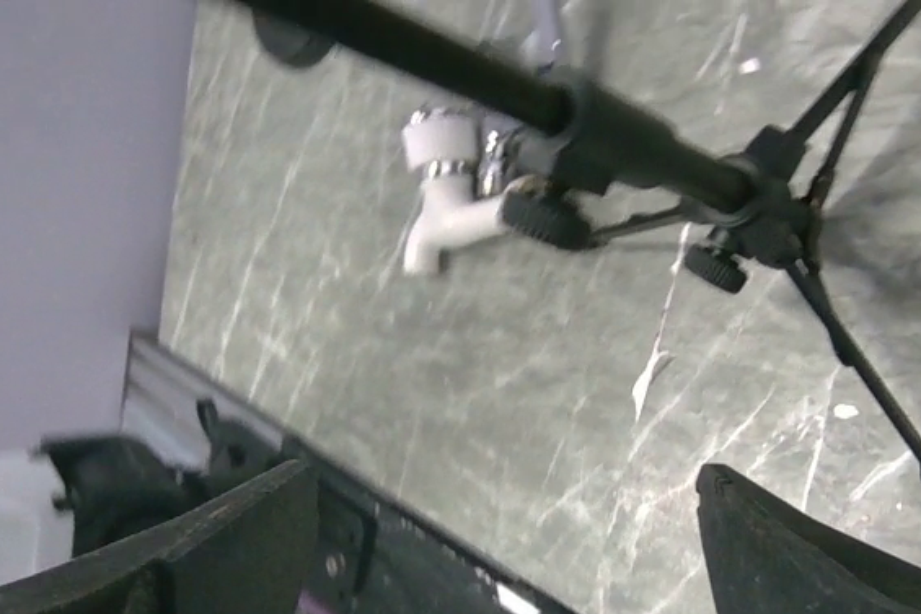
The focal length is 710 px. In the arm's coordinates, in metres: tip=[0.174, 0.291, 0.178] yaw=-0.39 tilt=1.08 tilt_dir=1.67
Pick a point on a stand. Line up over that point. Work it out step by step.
Stand: at (597, 142)
Going straight down, the gripper lands at: (804, 442)
Error right in the picture ≈ 0.017 m (measured parallel to the ground, though from here the point appears left of the landing spot)
Error up in the picture ≈ 0.070 m
Picture right, in the arm's axes = (cos(yaw), sin(yaw)) = (cos(-0.39), sin(-0.39)) = (0.925, -0.380)
Picture up, in the arm's axes = (-sin(yaw), cos(yaw)) = (0.380, 0.925)
Move = error right · picture right + error up · picture up = 0.017 · (0.925, -0.380) + 0.070 · (0.380, 0.925) = (0.042, 0.058) m
Goal = tip + move = (0.174, 0.291) + (0.042, 0.058) = (0.216, 0.349) m
Length of the move = √(0.042² + 0.058²) = 0.072 m
Lined up to begin with (within 0.02 m)? 0.072 ≥ 0.02, so no
